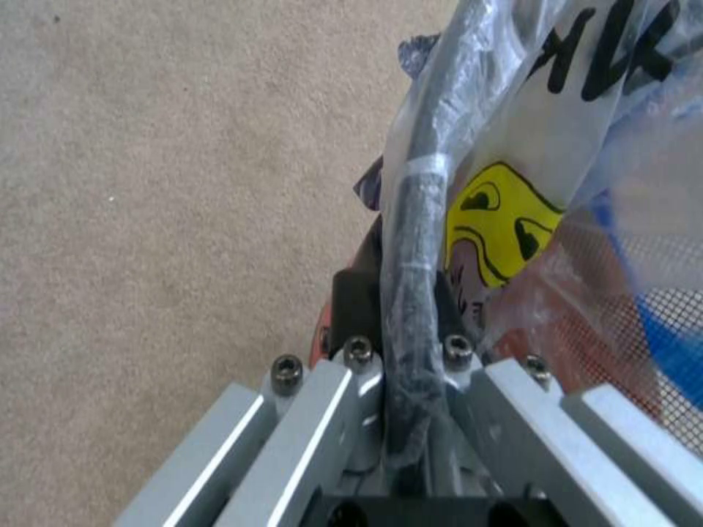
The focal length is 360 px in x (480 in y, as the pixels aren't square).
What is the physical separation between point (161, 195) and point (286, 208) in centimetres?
13.9

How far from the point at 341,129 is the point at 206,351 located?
0.28 metres

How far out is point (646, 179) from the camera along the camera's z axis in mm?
173

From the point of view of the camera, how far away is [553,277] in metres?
0.23

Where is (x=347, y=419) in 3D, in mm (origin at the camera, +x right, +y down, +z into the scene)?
(-1, 27, 82)

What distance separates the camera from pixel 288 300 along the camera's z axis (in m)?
0.41

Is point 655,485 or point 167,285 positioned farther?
point 167,285

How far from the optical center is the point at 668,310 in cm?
19.0

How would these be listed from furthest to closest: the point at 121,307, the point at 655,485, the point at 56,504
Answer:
the point at 121,307
the point at 56,504
the point at 655,485

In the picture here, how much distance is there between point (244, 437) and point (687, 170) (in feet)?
0.67

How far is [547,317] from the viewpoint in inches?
9.09

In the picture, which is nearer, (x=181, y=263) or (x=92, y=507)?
(x=92, y=507)

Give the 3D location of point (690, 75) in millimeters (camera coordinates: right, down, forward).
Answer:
(134, -56, 140)

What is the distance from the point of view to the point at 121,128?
16.02 inches

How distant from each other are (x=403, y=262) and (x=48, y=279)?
0.40m

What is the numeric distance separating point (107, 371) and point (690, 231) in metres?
0.44

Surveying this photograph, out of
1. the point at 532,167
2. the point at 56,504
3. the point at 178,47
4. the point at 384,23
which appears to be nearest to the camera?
the point at 532,167

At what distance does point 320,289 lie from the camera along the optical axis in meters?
0.42

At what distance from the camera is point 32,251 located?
0.35m

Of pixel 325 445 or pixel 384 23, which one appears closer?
pixel 325 445

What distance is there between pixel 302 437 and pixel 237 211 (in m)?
0.38

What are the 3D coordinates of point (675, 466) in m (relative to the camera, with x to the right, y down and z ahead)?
(0.056, 0.026, 0.061)

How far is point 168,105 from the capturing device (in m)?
0.43
